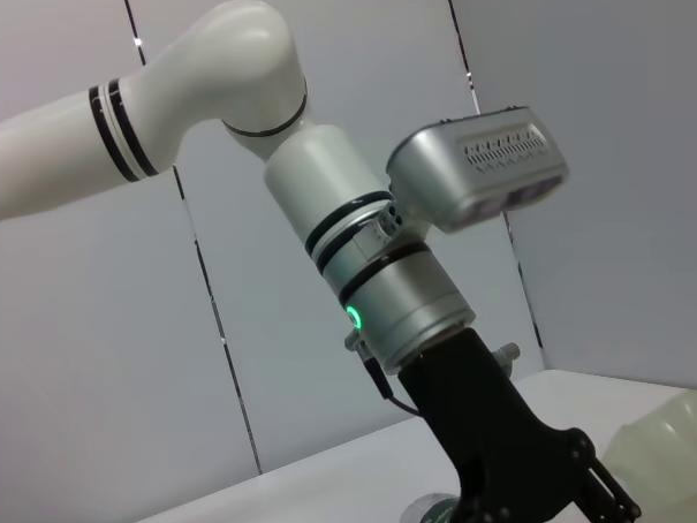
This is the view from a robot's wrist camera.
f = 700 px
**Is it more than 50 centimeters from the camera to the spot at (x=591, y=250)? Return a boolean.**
true

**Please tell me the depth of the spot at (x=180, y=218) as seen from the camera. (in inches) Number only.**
33.1

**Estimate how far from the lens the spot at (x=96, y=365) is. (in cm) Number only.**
81.3

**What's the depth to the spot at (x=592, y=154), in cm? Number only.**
76.6

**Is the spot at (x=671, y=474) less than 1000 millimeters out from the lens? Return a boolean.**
true

